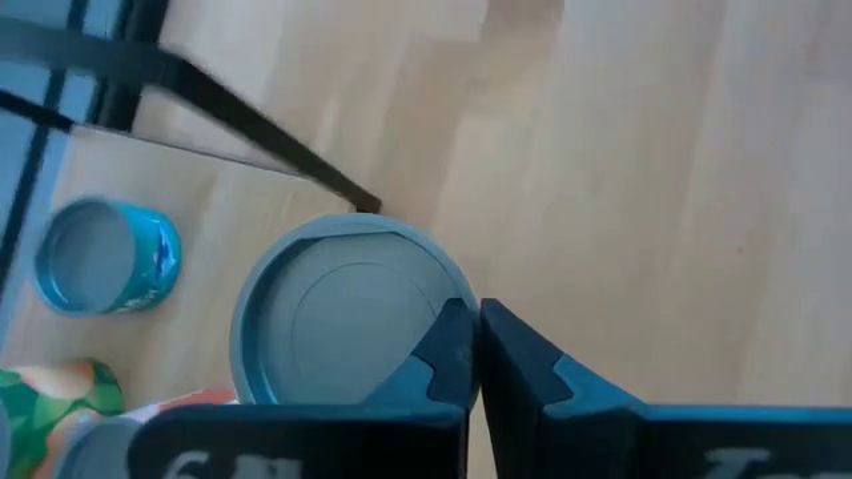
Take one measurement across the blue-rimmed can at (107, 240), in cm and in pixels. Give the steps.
Actual span ~ 6.0 cm
Edges: (107, 200), (107, 313)
Span in pixels = 313 - 200 = 113 px
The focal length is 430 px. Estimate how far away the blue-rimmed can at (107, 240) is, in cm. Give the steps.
Depth = focal length * actual span / span in pixels = 430 * 6.0 / 113 = 22.8 cm
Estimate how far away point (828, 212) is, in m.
0.23
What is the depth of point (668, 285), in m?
0.24
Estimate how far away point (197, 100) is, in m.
0.12
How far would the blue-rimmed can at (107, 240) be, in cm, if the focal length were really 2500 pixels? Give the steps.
Depth = focal length * actual span / span in pixels = 2500 * 6.0 / 113 = 132.7 cm
